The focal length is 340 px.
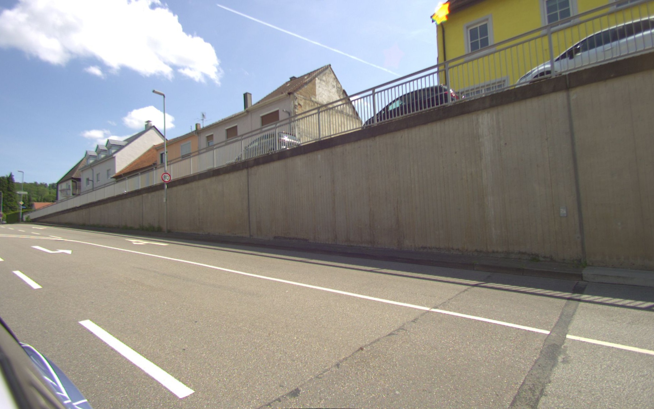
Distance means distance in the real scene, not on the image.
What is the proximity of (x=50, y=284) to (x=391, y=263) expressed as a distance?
26.0ft

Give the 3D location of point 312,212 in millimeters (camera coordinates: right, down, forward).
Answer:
(-359, 325, 12758)

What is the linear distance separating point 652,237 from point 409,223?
17.1ft

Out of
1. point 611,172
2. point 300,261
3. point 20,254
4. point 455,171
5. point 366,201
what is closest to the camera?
point 611,172

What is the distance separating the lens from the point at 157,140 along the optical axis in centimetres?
5011

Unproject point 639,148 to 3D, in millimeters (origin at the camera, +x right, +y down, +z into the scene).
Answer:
(6413, -1078, 6870)

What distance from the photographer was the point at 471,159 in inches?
354

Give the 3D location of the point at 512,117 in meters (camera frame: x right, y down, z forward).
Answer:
(4.71, -2.06, 8.38)

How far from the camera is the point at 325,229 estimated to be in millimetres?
12305

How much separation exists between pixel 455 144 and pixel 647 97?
150 inches

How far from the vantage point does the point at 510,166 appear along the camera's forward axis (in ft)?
27.6

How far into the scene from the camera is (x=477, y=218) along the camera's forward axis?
29.1 feet

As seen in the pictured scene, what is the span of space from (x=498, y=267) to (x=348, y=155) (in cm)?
587

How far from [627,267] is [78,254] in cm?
1668

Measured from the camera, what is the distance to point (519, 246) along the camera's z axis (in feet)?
27.0

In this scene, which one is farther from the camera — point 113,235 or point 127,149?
point 127,149

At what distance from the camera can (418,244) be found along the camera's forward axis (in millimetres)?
9951

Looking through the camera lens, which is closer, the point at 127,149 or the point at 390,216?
the point at 390,216

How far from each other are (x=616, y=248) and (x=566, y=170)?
6.02 feet

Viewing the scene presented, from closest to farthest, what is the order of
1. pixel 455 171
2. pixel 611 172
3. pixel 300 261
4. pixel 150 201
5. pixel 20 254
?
pixel 611 172 < pixel 455 171 < pixel 300 261 < pixel 20 254 < pixel 150 201

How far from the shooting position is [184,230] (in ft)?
63.2

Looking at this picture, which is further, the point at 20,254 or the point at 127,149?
the point at 127,149

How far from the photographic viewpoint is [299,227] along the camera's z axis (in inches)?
520
